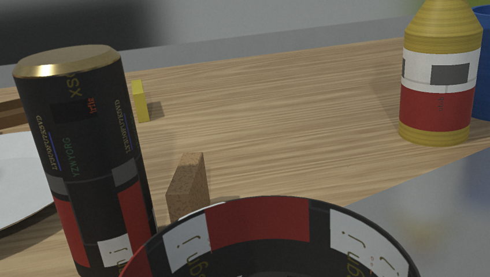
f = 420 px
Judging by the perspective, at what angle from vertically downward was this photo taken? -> 66°
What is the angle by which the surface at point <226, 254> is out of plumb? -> 6°
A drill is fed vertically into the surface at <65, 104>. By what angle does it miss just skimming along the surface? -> 0°
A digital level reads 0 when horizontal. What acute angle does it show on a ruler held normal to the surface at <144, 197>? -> 0°
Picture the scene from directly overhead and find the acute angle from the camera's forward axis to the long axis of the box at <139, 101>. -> 13°
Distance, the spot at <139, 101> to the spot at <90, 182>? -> 279 mm
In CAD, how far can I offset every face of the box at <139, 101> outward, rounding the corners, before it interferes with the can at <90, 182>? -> 222 mm
